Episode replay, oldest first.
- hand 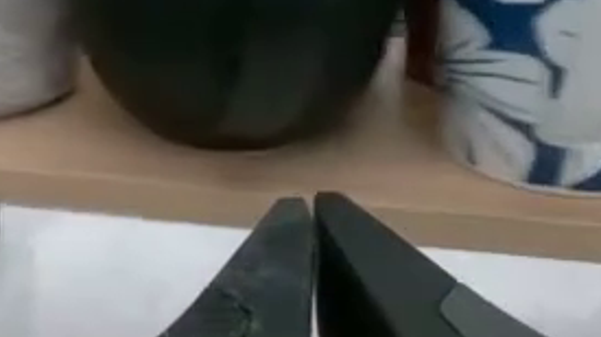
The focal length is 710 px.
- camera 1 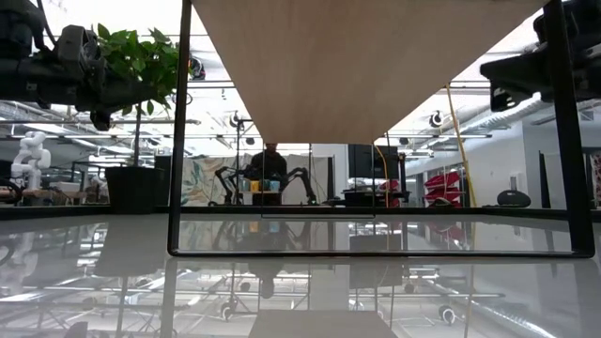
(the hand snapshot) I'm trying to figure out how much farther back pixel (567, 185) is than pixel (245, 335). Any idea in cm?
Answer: approximately 14.3 cm
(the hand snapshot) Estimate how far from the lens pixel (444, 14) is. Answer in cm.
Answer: approximately 21.2 cm
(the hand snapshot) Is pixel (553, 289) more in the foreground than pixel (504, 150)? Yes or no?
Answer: no
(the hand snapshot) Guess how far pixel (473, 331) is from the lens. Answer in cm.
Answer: approximately 6.6 cm
